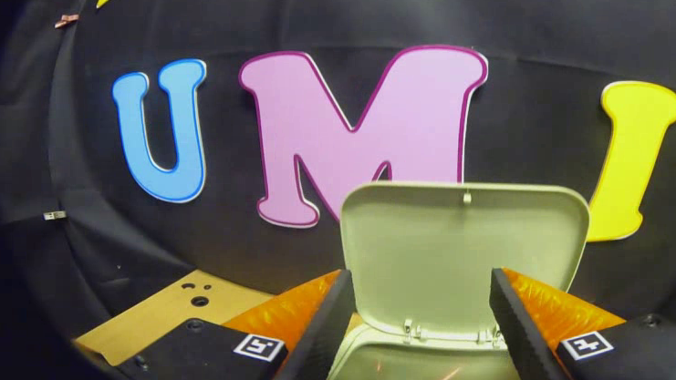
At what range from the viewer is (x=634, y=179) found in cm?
26.3

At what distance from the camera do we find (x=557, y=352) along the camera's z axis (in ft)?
0.188

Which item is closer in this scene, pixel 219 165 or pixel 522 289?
pixel 522 289

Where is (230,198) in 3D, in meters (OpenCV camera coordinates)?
(-0.202, 0.023, 0.522)

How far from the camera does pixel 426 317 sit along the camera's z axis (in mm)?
231

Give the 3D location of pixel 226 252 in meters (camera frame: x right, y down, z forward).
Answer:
(-0.266, 0.168, 0.637)

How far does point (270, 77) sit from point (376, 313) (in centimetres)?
35.9

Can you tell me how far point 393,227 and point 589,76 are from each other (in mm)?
325

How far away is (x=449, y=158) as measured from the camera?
35.0 cm

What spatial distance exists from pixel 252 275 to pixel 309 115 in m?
0.476

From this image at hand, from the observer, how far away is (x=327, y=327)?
0.344 ft

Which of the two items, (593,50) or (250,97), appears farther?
(250,97)

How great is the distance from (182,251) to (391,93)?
71.6 centimetres

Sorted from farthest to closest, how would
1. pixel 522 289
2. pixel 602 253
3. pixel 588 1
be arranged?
pixel 602 253 > pixel 588 1 > pixel 522 289

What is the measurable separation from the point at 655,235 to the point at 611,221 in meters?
0.140

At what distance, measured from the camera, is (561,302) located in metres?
0.085

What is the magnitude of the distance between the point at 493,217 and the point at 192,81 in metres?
0.500

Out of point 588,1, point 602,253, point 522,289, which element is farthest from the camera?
point 602,253

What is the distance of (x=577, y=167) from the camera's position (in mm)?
293

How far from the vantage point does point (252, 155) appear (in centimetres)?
45.7

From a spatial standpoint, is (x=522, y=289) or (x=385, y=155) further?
(x=385, y=155)

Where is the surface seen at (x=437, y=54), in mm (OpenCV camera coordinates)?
(111, -182, 296)

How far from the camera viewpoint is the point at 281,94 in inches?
15.32
